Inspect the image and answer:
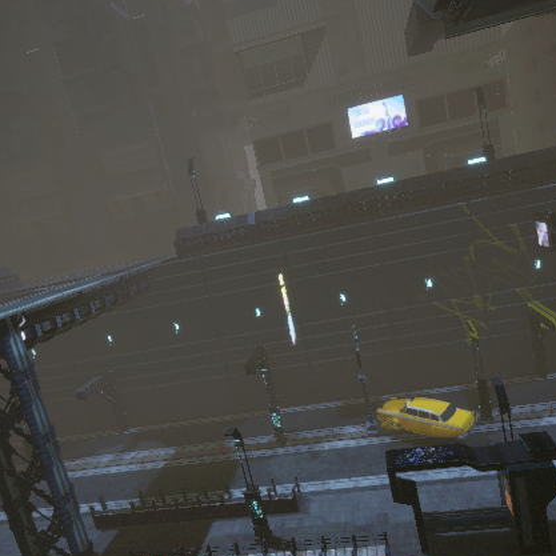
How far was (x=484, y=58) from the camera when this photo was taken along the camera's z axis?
40481 millimetres

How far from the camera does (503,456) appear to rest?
1518 cm

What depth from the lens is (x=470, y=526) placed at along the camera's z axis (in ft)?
52.1

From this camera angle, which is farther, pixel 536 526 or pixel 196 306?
pixel 196 306

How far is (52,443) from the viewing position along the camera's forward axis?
19.6 m

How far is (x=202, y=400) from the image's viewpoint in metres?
32.2

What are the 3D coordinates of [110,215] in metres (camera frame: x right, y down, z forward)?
(-17.78, -6.69, 46.33)

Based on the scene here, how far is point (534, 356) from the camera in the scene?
26.7m

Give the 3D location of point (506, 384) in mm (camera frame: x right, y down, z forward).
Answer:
(14709, 6854, 26803)

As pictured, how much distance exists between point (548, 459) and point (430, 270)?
47.4 ft

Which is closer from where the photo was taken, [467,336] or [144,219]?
[467,336]

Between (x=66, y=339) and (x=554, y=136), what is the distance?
45.3 metres

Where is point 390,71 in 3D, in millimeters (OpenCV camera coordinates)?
(10296, -18869, 38398)

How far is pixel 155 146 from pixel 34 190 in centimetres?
1509

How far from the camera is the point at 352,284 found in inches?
1117

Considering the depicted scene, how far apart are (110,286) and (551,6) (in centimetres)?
2586

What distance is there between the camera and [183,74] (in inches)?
1767

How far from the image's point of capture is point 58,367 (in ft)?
111

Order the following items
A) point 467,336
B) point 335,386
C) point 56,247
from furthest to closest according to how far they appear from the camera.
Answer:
1. point 56,247
2. point 335,386
3. point 467,336

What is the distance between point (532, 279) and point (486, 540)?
1635 centimetres

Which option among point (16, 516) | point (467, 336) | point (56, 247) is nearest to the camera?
point (16, 516)

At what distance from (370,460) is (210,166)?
3762 centimetres
